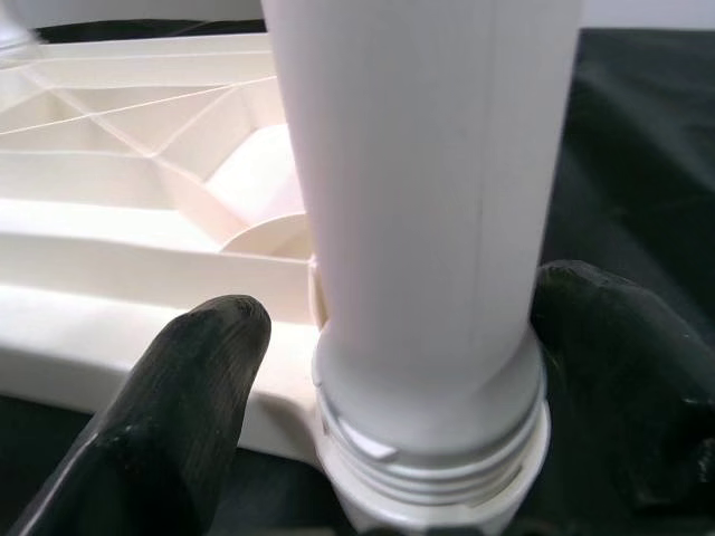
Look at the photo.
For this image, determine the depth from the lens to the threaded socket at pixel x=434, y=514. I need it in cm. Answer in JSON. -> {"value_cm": 8.0}
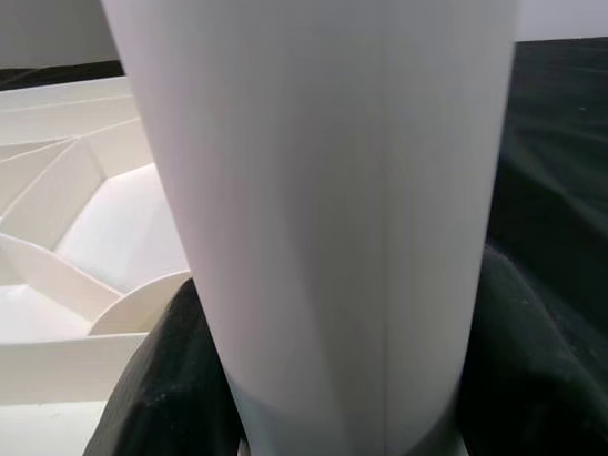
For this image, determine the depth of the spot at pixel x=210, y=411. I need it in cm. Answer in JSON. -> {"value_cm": 5.8}
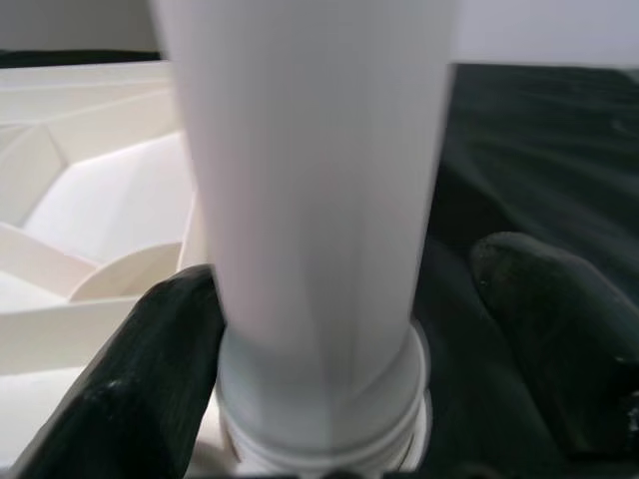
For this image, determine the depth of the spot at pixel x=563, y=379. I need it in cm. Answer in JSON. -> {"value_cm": 6.5}
